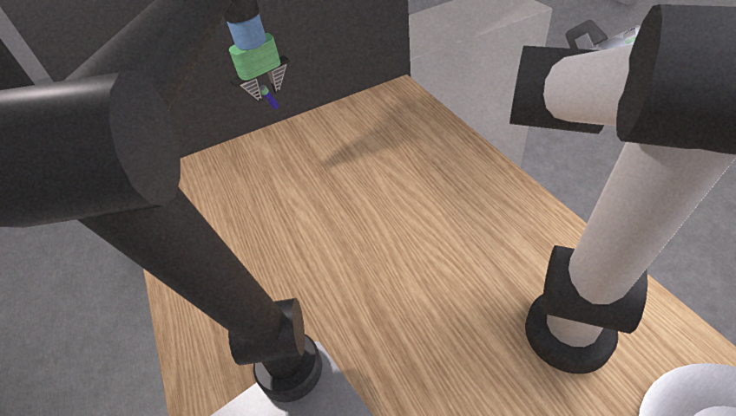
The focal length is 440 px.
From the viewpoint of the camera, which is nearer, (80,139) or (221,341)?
(80,139)

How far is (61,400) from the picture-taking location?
1.416m

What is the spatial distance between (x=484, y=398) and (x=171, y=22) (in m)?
0.576

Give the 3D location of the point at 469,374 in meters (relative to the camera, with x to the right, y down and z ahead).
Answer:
(0.146, 0.239, 0.622)

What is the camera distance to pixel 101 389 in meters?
1.428

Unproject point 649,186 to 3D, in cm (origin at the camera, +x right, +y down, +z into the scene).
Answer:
(22.1, -1.7, 34.2)

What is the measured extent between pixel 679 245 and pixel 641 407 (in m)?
1.281

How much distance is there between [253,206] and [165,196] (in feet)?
2.195

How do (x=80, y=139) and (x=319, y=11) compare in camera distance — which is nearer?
(x=80, y=139)

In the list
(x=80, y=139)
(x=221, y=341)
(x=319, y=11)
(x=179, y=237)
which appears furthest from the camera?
(x=319, y=11)

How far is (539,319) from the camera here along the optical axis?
63.1 cm

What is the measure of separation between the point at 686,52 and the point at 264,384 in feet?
1.935

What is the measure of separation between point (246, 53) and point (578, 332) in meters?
0.649

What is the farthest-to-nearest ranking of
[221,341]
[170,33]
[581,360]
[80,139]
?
[221,341]
[581,360]
[170,33]
[80,139]

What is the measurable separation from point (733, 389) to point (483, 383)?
0.316m

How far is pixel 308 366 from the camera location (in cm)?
61.9

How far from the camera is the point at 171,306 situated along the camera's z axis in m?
0.755

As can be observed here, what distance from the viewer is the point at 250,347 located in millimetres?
528

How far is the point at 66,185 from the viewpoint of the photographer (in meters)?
0.208

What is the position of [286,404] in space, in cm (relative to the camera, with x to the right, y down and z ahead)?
(-11.6, 28.0, 62.0)

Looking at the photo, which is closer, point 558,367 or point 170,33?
point 170,33

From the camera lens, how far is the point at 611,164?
6.186 ft

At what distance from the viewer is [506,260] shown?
29.43 inches
